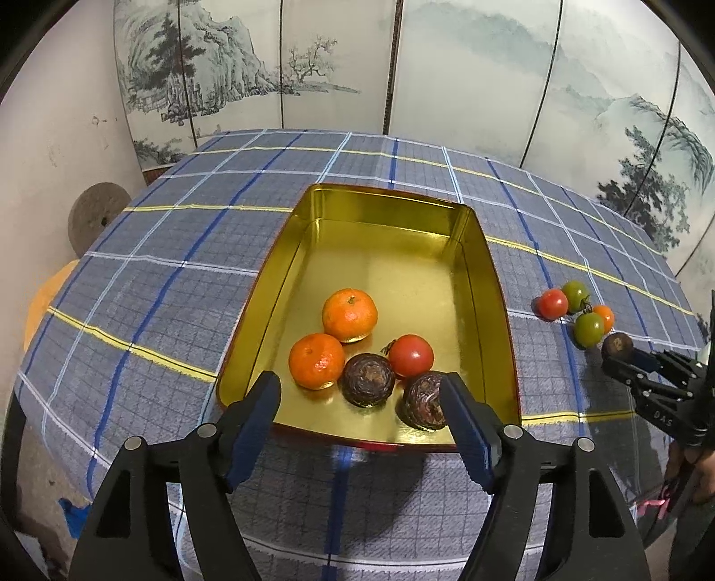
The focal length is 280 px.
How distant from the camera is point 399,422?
0.570 feet

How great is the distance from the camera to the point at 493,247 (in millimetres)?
299

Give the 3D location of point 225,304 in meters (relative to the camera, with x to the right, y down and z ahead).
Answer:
(-0.119, 0.001, 0.224)

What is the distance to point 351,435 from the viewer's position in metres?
0.166

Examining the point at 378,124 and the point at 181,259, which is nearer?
the point at 181,259

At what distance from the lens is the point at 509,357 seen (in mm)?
157

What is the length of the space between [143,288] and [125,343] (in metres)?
0.068

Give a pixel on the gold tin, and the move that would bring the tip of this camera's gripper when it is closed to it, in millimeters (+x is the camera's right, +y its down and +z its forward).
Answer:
[384,250], offset (27, -88, 146)

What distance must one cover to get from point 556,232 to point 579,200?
279 millimetres

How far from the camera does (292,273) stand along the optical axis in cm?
24.8

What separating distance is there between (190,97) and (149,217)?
42.36 inches

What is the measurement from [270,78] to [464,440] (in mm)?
1252

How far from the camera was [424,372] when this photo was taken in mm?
172

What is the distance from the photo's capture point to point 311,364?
0.547 feet

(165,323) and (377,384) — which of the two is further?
(165,323)

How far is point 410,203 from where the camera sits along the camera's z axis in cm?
27.2

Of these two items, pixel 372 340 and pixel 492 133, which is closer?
pixel 372 340

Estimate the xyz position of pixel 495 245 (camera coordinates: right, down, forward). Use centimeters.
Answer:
(16.9, -7.1, 30.2)
